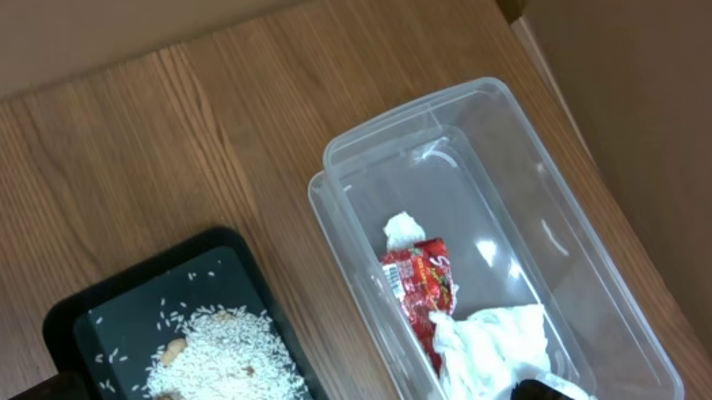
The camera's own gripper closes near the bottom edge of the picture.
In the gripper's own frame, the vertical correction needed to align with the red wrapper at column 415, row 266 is 13cm down.
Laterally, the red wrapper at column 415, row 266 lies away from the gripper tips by 11cm to the right.
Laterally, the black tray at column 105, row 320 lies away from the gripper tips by 18cm to the left.
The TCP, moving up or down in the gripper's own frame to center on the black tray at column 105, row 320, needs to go 17cm down.
